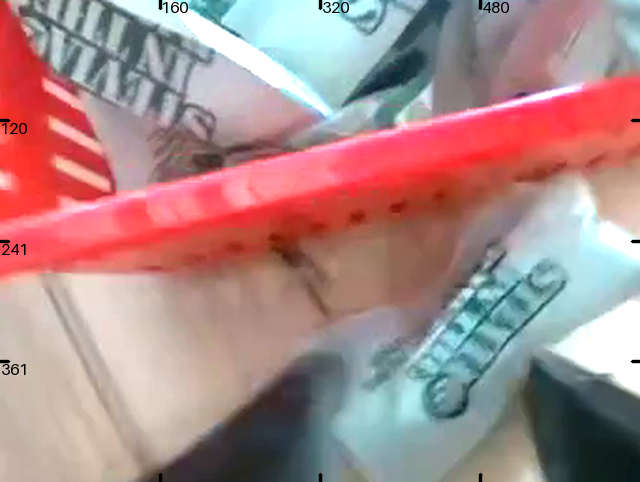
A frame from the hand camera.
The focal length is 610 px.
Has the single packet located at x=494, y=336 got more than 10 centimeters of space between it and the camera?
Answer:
no
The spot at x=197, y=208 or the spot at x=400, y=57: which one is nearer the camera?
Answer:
the spot at x=197, y=208
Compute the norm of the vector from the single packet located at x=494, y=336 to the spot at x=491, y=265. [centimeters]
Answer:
1.0 centimeters
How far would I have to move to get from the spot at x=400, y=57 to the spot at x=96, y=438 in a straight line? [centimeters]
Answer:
7.7 centimeters
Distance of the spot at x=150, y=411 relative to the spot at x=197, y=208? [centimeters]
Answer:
5.2 centimeters
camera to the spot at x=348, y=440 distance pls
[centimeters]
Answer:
8.9 centimeters
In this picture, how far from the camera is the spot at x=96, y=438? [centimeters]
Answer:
10.1 centimeters
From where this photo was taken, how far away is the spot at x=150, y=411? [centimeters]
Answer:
10.1 centimeters
